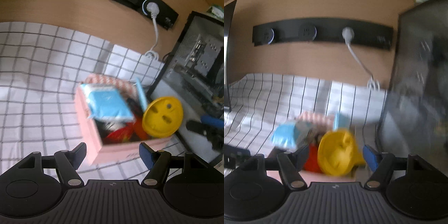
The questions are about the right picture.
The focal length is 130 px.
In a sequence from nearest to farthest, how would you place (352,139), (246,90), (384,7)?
(352,139) → (384,7) → (246,90)

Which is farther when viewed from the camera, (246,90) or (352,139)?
(246,90)

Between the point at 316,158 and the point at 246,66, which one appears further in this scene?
the point at 246,66

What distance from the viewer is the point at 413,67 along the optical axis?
0.283 m

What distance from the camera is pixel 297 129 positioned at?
0.292 meters

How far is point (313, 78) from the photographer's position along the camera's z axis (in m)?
0.399

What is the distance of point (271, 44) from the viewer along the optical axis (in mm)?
328

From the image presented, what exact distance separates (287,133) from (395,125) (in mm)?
300

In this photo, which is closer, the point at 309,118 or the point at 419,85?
the point at 419,85

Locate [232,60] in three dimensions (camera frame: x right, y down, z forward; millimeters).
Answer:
(-375, -189, 323)

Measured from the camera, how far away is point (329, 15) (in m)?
0.300

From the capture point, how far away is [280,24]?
29.0 centimetres

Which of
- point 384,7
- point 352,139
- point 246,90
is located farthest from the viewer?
point 246,90

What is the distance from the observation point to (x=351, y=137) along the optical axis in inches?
9.18

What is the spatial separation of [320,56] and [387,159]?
0.365 meters

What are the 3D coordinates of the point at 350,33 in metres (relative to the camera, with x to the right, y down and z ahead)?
(0.041, -0.226, 0.318)

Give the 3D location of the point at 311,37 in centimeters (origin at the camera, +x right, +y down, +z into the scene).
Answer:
(-7.2, -21.5, 32.0)

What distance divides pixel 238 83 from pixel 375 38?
49.5 centimetres

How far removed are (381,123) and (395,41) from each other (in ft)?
0.963

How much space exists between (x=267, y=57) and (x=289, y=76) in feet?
0.343

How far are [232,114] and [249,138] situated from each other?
0.387 feet

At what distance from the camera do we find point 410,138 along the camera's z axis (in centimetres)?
28.4

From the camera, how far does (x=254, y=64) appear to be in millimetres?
350
